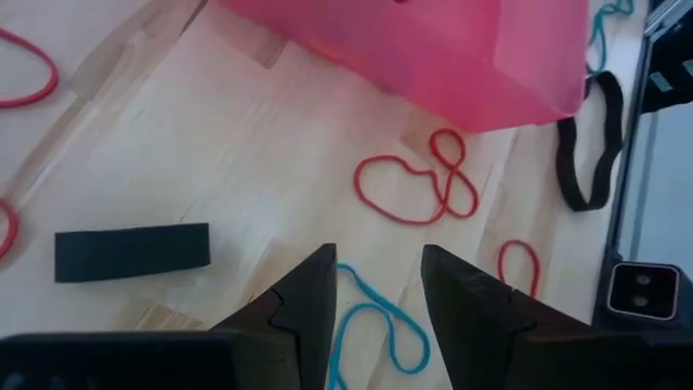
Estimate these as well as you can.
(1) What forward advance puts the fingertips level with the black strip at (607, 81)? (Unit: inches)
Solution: Around 10.3 inches
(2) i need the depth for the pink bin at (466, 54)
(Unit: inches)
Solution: Around 6.7 inches
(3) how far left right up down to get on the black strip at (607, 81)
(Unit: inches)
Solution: Right 9.5 inches, then up 1.8 inches
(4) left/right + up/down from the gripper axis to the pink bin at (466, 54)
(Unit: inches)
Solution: Right 1.8 inches, then up 2.5 inches
